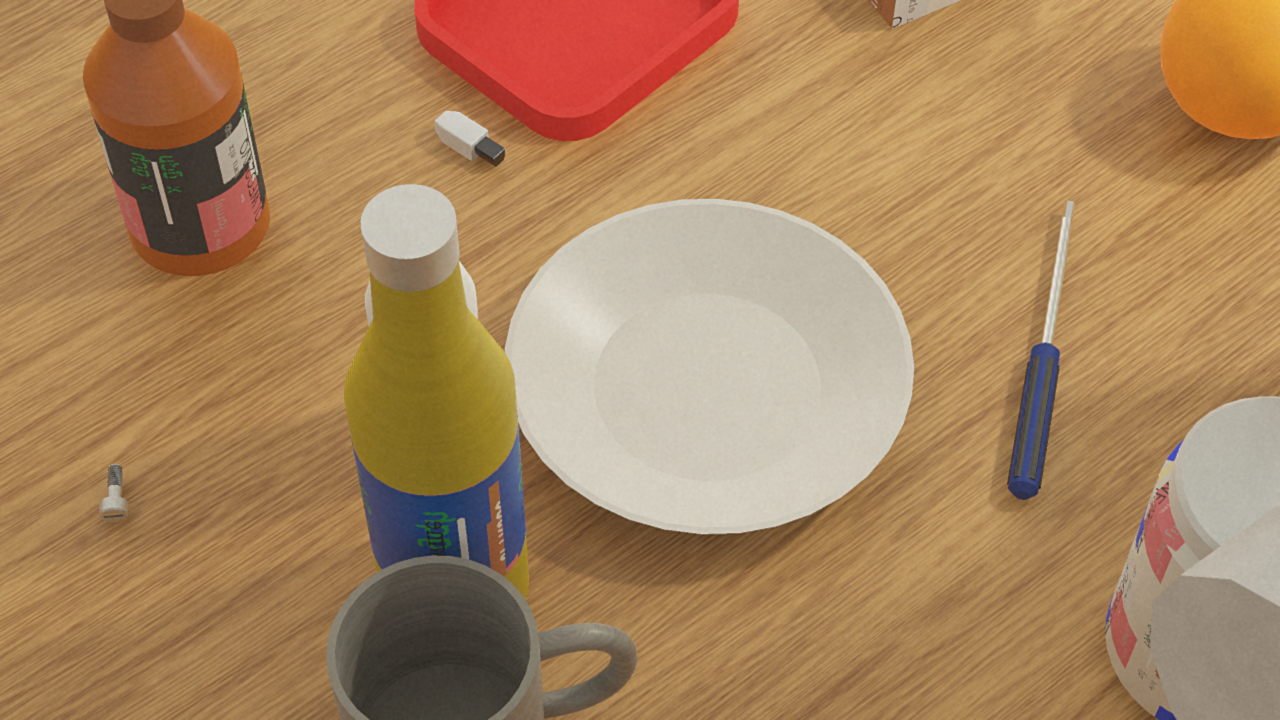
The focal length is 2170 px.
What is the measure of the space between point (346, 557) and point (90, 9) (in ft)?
1.112

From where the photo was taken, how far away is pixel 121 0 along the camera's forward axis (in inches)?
33.70

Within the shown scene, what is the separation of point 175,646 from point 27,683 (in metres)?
0.058

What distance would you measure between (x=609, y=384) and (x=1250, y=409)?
10.82 inches

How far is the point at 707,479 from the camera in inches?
35.22

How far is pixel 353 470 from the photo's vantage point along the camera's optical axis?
2.955ft

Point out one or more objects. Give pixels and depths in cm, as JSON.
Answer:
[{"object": "screwdriver", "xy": [1040, 383], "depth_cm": 91.3}, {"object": "mug", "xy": [458, 649], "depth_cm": 83.4}]

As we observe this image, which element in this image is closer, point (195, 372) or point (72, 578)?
point (72, 578)

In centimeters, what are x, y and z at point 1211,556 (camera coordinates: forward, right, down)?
(52.2, 13.8, 4.7)

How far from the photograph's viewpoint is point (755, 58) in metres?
1.036

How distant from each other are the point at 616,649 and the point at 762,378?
181 mm

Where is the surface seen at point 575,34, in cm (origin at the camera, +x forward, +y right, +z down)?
(104.0, -3.1, -15.6)

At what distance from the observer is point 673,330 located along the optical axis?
93.8 cm

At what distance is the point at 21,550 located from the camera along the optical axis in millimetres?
878

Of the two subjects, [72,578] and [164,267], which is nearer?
[72,578]

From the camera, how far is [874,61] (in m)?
1.035

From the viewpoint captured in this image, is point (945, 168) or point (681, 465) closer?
point (681, 465)

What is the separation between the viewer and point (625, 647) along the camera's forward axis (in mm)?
786
